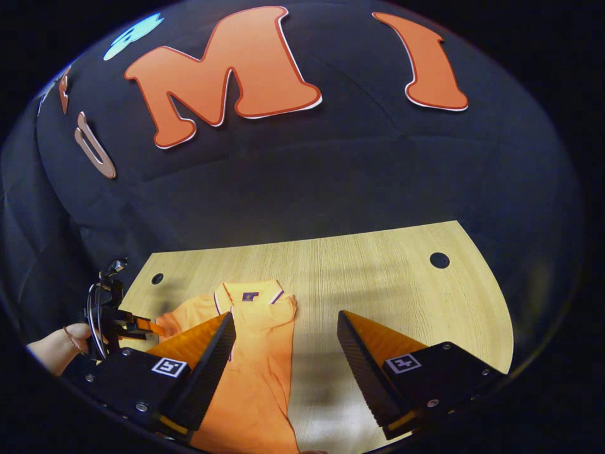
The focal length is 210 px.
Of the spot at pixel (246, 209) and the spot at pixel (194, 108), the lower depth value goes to the spot at pixel (194, 108).
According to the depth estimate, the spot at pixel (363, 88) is 25.7cm from the camera.
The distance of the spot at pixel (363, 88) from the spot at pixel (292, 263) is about 46.5cm.
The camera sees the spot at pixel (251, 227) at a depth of 53.2cm.
